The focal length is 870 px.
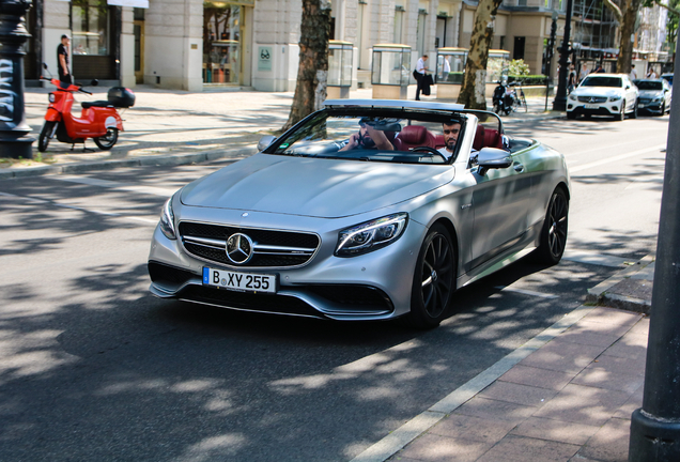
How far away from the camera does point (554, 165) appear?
784cm

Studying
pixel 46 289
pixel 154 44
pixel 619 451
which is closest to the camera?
pixel 619 451

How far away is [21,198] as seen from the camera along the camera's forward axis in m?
10.7

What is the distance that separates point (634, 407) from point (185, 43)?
29873mm

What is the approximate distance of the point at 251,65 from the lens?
37.0 m

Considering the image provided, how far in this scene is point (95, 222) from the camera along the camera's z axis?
363 inches

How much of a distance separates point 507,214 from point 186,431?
361cm

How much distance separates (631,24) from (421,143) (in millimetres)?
39072

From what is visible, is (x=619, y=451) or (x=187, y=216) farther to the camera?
(x=187, y=216)

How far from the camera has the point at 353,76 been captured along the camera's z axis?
36781mm

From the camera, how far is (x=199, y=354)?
5137 millimetres

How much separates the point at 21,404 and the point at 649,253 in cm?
649

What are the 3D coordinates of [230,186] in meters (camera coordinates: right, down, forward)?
(-0.73, -0.29, 5.77)

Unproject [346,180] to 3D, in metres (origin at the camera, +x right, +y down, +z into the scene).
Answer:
(0.05, -0.34, 5.79)

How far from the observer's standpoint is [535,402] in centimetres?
441

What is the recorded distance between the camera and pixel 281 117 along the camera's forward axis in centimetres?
2484

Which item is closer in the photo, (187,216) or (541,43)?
(187,216)

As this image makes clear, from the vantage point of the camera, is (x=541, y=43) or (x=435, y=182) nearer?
(x=435, y=182)

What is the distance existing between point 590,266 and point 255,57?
99.1ft

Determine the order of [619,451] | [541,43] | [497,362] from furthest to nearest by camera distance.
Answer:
[541,43] → [497,362] → [619,451]

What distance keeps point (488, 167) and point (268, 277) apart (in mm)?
2116

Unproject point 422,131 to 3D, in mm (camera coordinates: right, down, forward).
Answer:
(644, -777, 6742)

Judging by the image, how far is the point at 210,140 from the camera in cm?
1788
